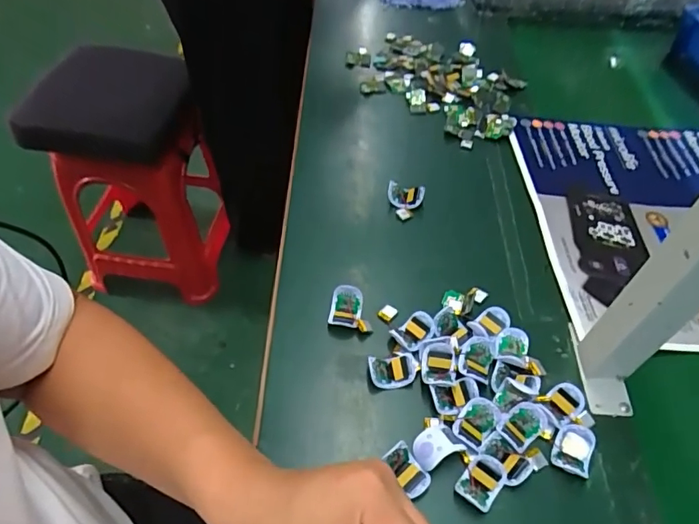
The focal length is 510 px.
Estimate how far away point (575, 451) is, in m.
0.43
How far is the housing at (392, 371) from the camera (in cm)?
47.4
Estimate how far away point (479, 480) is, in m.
0.41
